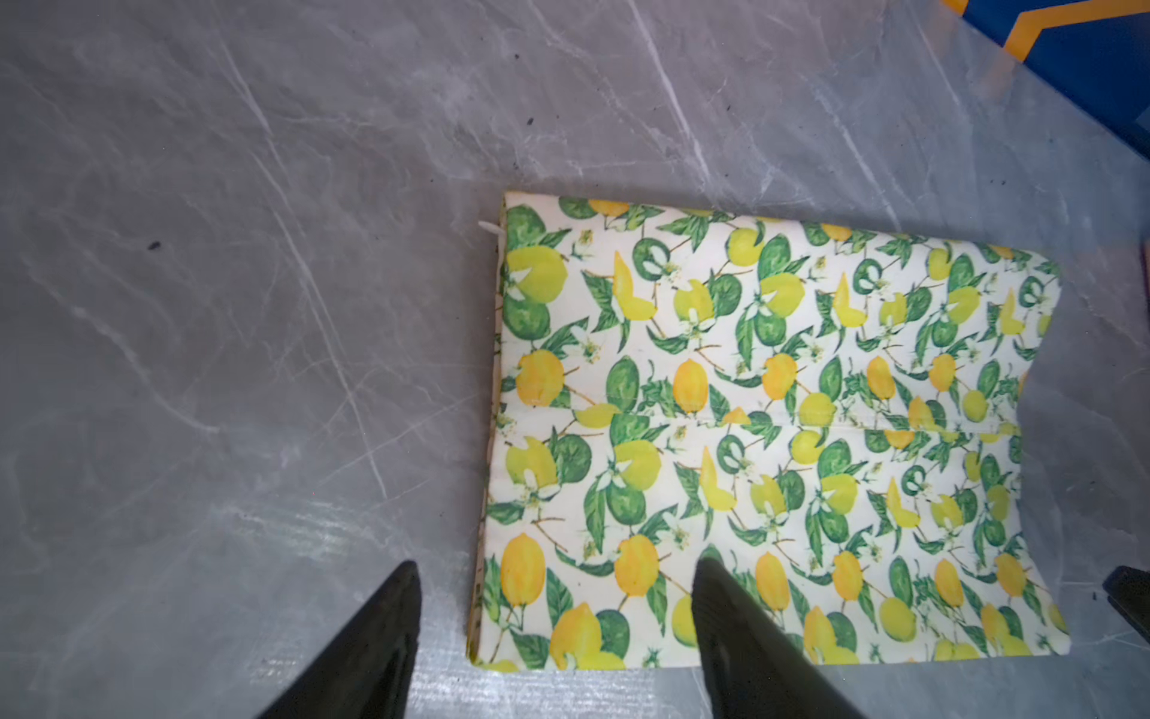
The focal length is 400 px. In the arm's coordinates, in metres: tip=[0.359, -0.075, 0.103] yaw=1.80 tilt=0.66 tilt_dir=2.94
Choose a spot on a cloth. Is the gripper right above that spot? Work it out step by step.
Cloth: at (777, 405)
Where the gripper would land: (508, 507)
Gap right in the image: about 0.141 m
Gap up in the image: about 0.039 m
Image right, in the arm's axes = (cos(yaw), sin(yaw)) = (cos(1.80), sin(1.80)) = (-0.227, 0.974)
Image up, in the arm's axes = (-sin(yaw), cos(yaw)) = (-0.974, -0.227)
Move = gap right * image right + gap up * image up = 0.141 * (-0.227, 0.974) + 0.039 * (-0.974, -0.227) = (-0.070, 0.128) m
Goal = tip + move = (0.359, -0.075) + (-0.070, 0.128) = (0.289, 0.053) m
Length of the move = sqrt((-0.070)^2 + 0.128^2) = 0.146 m
Lined up (within 0.02 m)? 0.146 >= 0.02, so no
